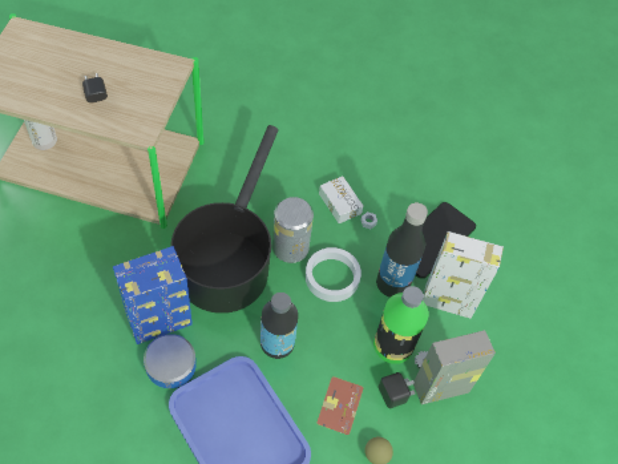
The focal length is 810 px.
For this photo, is the ball at (379, 451) or the pot at (226, 246) closer to the camera? Tell me briefly. Answer: The ball, I think.
Estimate the distance between the camera and the spot at (129, 253). Round it. Tell me briefly. Answer: Maybe 1.4 m.
Tell me the distance from the viewpoint to the box at (453, 367). Round it. Tell me briefly. Answer: It's roughly 1.2 m from the lens.
Between the spot at (157, 345) and the spot at (441, 101), what's closest to the camera? Tell me briefly. Answer: That would be the spot at (157, 345).
What's the spatial distance between the spot at (441, 101) and the pot at (226, 246)? Round it. Tell me briefly. Answer: They're about 0.6 m apart.
How much distance separates the camera from the spot at (258, 249)? Round it. Tell me briefly. Answer: It's 1.5 m away.
The spot at (35, 305): less than 0.6 m from camera? (yes/no) Answer: no
Camera-to-spot at (488, 225) range? Round it. Tell me briefly. Answer: I'd say 1.5 m.
